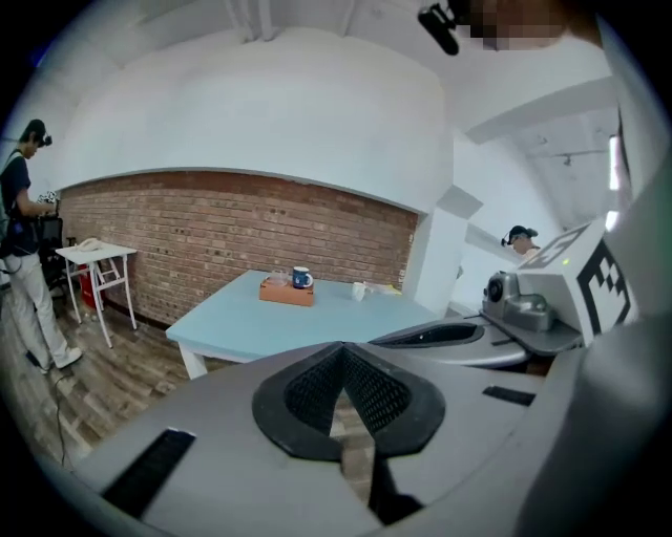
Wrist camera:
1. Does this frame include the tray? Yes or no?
yes
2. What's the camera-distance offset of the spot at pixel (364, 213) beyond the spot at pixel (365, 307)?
Looks like 32.6 cm.
